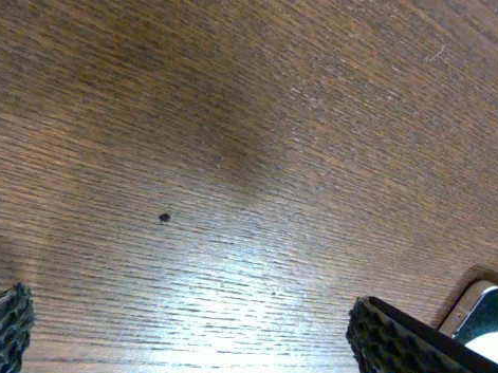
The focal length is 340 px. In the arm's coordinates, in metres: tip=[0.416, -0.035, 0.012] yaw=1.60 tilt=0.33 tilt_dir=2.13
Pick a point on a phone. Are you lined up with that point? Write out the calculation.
Phone: pixel (490, 321)
Where the gripper would land: (176, 271)
Offset right in the image ≈ 0.157 m
Offset up in the image ≈ -0.050 m
Image right, in the arm's axes = (cos(yaw), sin(yaw)) = (cos(1.60), sin(1.60)) = (-0.029, 1.000)
Image up, in the arm's axes = (-sin(yaw), cos(yaw)) = (-1.000, -0.029)
Move = offset right · image right + offset up · image up = 0.157 · (-0.029, 1.000) + (-0.050) · (-1.000, -0.029) = (0.045, 0.158) m
Target = tip + move = (0.416, -0.035) + (0.045, 0.158) = (0.461, 0.123) m
Distance to move = √(0.045² + 0.158²) = 0.164 m
Lined up (within 0.02 m)? 0.164 ≥ 0.02, so no
